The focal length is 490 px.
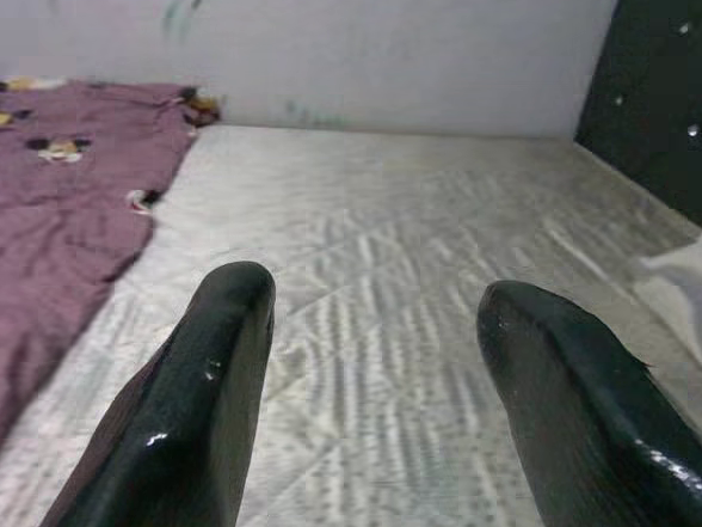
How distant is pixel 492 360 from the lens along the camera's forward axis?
0.333ft

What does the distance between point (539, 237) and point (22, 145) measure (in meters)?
1.108

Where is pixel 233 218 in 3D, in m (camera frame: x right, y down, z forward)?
(-0.219, -0.084, 0.905)

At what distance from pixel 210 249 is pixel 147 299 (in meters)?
0.153

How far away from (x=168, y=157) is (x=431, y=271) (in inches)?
26.02

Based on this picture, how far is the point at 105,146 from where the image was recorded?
108.9 cm

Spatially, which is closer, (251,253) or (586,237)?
(251,253)

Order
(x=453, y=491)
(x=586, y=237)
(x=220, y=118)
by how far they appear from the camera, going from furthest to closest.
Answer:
(x=220, y=118) → (x=586, y=237) → (x=453, y=491)

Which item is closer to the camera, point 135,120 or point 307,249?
point 307,249

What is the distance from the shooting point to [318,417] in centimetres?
53.4

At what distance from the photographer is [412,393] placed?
0.573m

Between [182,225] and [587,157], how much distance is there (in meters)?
1.079

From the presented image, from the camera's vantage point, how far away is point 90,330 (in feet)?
2.061

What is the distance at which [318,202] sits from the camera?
0.983 metres

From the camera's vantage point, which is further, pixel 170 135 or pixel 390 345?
pixel 170 135

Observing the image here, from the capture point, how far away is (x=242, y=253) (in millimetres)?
804

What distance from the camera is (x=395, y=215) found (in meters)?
0.962

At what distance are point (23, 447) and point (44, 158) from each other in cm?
74.0

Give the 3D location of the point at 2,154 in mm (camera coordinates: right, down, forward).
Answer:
(-731, -228, 1015)

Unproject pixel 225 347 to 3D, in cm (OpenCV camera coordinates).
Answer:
(-1.8, 1.2, 6.9)

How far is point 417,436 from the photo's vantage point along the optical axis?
0.521 metres

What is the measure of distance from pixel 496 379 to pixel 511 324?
1.5 cm

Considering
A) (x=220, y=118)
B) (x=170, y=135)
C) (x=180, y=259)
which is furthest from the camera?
(x=220, y=118)
